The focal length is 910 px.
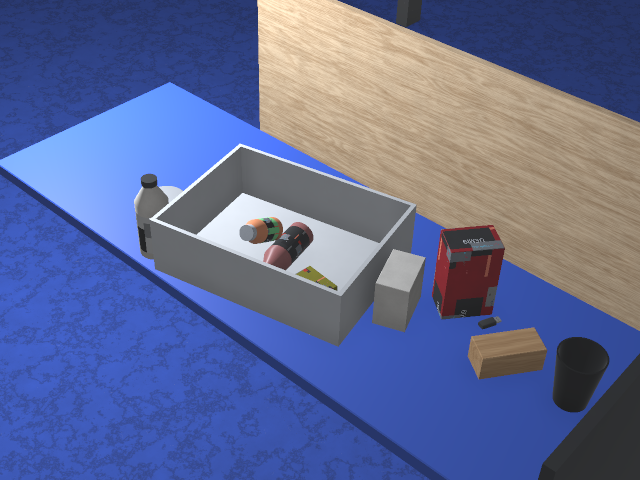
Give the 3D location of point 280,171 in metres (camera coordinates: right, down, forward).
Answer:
(-0.080, -0.139, 1.852)

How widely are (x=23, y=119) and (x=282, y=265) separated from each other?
2007mm

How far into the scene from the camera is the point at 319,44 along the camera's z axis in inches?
92.60

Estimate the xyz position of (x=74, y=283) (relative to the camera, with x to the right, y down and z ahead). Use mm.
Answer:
(-720, 128, 2677)

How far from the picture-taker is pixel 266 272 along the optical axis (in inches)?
62.53

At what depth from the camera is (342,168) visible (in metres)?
2.516

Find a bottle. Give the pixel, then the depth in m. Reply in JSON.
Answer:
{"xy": [261, 230], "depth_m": 1.677}

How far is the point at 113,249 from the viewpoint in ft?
5.939

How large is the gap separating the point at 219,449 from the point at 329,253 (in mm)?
699

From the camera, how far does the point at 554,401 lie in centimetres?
151.2

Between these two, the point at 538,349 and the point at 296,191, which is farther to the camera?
the point at 296,191

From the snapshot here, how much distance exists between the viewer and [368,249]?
180.7 centimetres

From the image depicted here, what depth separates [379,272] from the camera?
5.469 ft

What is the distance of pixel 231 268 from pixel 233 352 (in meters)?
0.888

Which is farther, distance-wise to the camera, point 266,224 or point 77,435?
point 77,435

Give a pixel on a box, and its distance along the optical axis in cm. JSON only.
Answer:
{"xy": [398, 290], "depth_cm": 157.8}

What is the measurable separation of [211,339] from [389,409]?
110.1 cm

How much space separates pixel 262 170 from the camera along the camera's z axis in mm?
1876

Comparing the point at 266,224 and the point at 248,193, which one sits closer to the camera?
the point at 266,224
